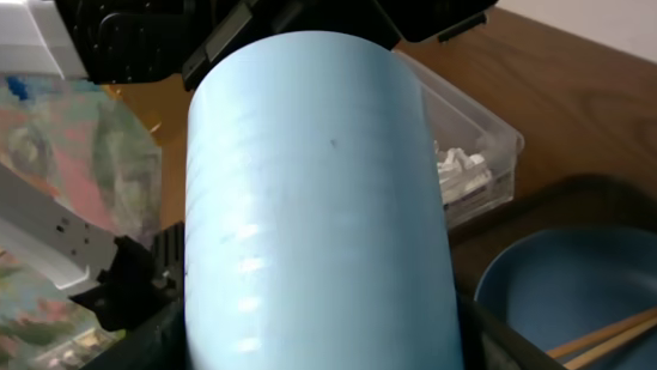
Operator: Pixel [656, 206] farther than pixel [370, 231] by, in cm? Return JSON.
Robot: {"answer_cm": 34.1}
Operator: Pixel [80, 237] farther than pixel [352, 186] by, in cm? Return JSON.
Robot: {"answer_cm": 32.2}
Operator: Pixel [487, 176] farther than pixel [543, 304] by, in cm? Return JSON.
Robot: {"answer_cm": 5.9}
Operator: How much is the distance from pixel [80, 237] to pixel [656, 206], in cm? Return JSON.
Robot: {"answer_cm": 60.7}
